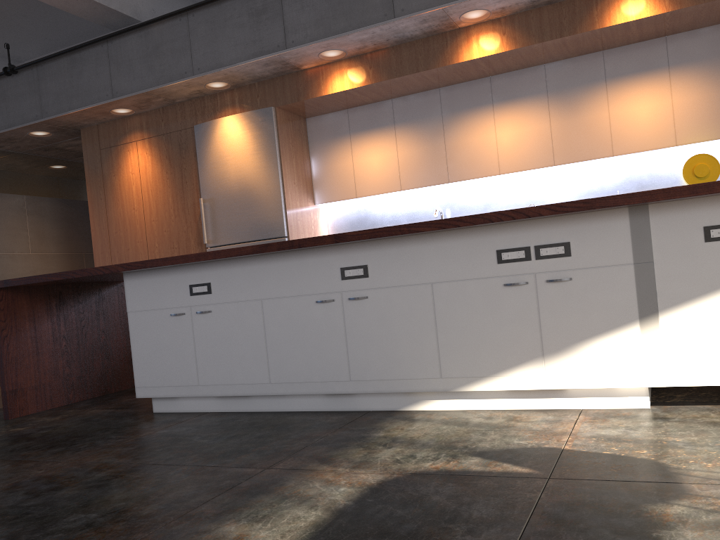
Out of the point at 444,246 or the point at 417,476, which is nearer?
the point at 417,476

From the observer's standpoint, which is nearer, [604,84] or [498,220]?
[498,220]

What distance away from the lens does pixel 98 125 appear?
22.4 feet

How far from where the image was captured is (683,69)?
5011 millimetres

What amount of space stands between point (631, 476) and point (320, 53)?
4.51m

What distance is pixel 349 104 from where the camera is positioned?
19.9 ft

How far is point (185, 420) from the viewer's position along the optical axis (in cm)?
363

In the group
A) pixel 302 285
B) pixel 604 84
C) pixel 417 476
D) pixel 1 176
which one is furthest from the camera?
pixel 1 176

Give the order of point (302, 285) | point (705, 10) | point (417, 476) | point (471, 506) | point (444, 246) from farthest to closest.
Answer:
point (705, 10) > point (302, 285) > point (444, 246) > point (417, 476) > point (471, 506)

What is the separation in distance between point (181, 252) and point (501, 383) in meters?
4.43

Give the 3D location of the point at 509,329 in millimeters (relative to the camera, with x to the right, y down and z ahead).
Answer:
(591, 220, 2993)

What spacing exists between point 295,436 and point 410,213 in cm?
365

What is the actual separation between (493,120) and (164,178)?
3.43m

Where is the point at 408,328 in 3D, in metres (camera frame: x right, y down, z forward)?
(0.11, 0.23, 3.20)

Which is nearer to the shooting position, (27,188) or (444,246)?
(444,246)

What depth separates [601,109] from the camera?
17.3ft

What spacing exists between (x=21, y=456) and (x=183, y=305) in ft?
3.79

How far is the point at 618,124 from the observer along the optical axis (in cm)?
523

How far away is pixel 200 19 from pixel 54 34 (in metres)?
2.87

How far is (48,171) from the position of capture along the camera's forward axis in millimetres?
8008

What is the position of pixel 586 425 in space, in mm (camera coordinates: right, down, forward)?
(847, 600, 2641)

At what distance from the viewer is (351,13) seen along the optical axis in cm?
502

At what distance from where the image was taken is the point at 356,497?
204 centimetres
